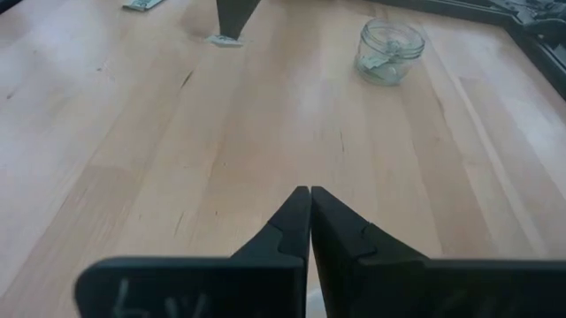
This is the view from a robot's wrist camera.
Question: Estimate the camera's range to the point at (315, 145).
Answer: Approximately 26.8 centimetres.

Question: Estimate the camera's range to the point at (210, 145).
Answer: Approximately 25.1 centimetres.

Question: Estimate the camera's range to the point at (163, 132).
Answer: Approximately 25.2 centimetres.

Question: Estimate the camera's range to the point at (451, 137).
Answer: Approximately 30.3 centimetres.

